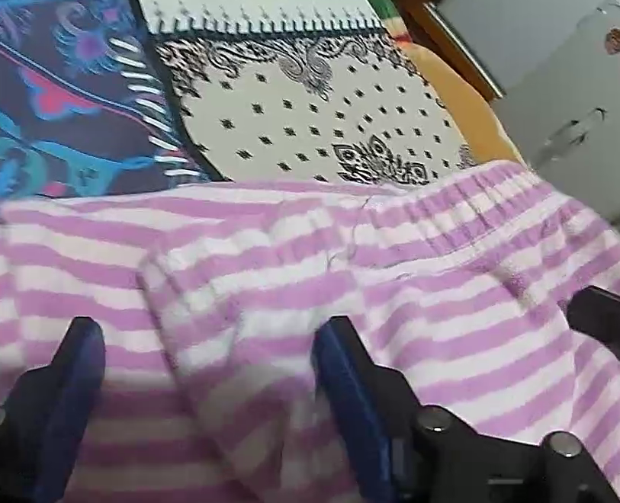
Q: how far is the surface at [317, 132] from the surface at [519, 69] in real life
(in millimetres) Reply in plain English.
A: Between the surface at [519, 69] and the surface at [317, 132], the distance is 1192 millimeters.
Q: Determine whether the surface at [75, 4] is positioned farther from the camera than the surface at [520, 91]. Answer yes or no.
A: no
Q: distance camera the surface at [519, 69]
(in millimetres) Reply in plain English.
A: The camera is separated from the surface at [519, 69] by 1193 millimeters.
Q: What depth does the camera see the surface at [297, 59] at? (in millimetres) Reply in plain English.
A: The depth of the surface at [297, 59] is 294 millimeters.
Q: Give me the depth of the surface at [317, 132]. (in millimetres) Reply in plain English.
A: From the viewpoint of this photo, the surface at [317, 132] is 275 millimeters away.
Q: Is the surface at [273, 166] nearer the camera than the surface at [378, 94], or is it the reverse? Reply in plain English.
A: Of the two, the surface at [273, 166] and the surface at [378, 94], the one nearest the camera is the surface at [273, 166].
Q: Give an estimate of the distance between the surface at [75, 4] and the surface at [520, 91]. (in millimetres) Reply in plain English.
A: From the surface at [75, 4] to the surface at [520, 91] it is 964 millimeters.
